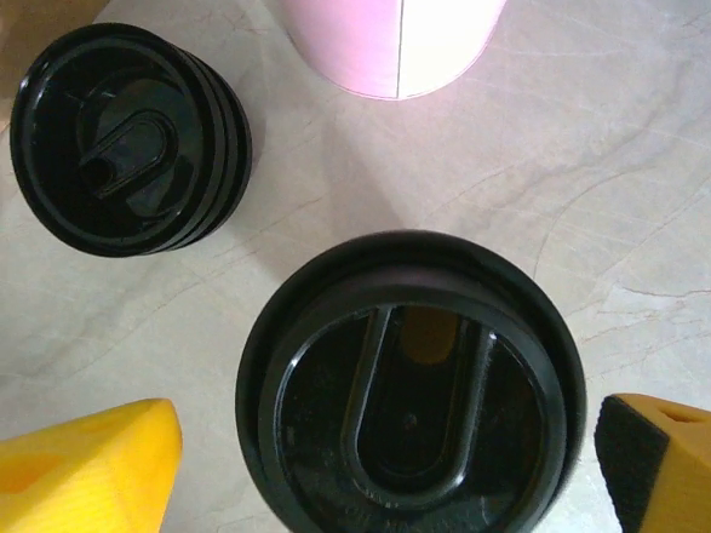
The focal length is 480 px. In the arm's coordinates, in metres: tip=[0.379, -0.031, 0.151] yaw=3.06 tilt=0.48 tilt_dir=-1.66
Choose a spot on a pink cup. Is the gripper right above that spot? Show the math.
Pink cup: at (395, 12)
Spot straight below the gripper: (388, 400)
Offset right in the image ≈ 0.004 m
Offset up in the image ≈ 0.103 m
Image right, in the arm's axes = (cos(yaw), sin(yaw)) = (cos(3.06), sin(3.06)) = (-0.997, 0.082)
Image up, in the arm's axes = (-sin(yaw), cos(yaw)) = (-0.082, -0.997)
Move = offset right * image right + offset up * image up = 0.004 * (-0.997, 0.082) + 0.103 * (-0.082, -0.997) = (-0.012, -0.102) m
Goal = tip + move = (0.379, -0.031) + (-0.012, -0.102) = (0.367, -0.133) m
Length of the move = sqrt((-0.012)^2 + (-0.102)^2) = 0.103 m
Lined up (within 0.02 m)? 0.103 >= 0.02, so no
